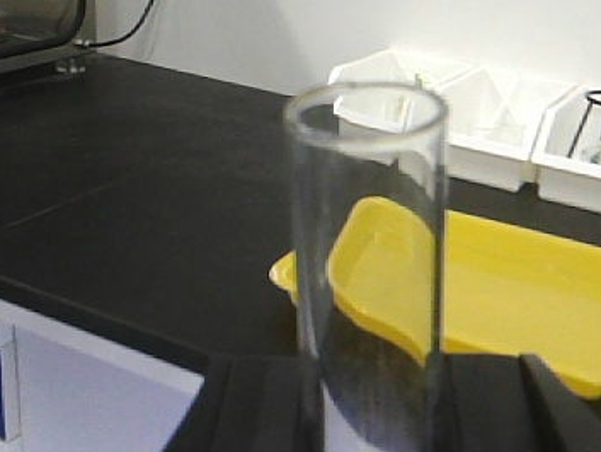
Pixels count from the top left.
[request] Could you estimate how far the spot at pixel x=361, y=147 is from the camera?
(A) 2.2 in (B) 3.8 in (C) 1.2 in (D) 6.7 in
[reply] (B)
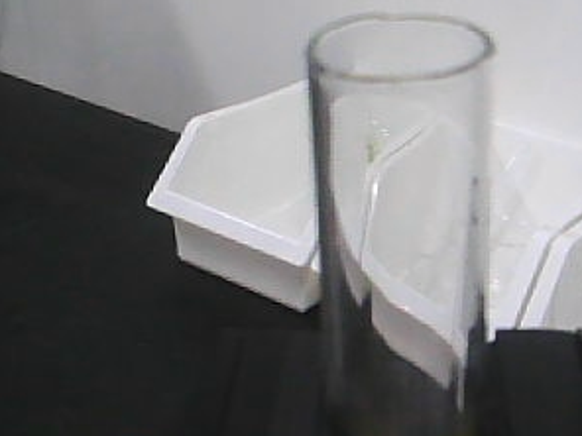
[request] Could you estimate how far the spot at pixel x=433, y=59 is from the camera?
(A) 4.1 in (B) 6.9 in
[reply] (A)
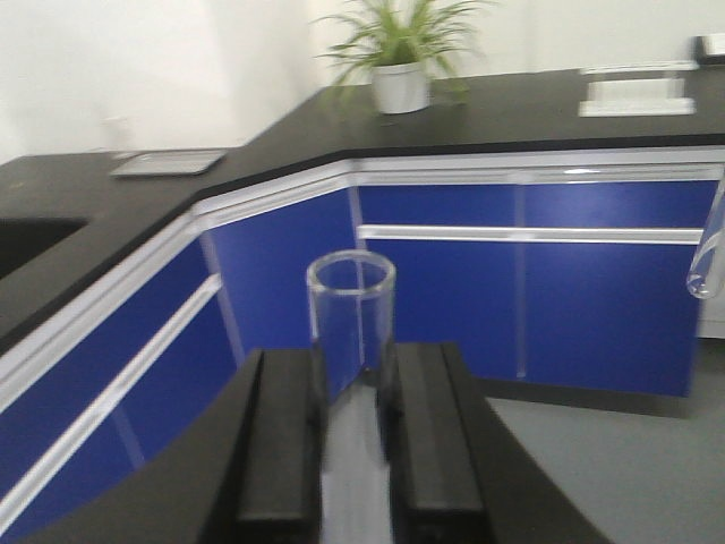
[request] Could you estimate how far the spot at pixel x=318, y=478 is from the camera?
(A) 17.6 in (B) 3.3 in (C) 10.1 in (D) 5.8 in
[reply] (B)
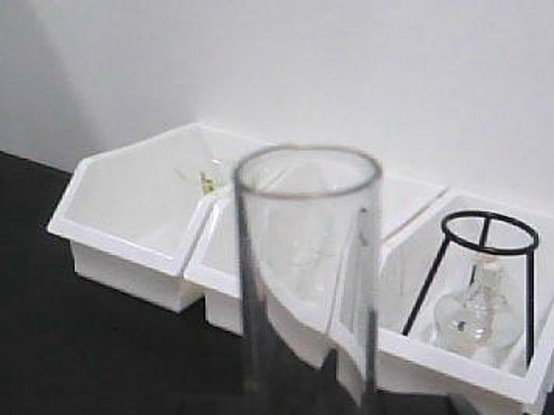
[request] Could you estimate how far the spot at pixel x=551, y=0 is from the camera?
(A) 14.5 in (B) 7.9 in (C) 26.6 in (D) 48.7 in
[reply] (C)
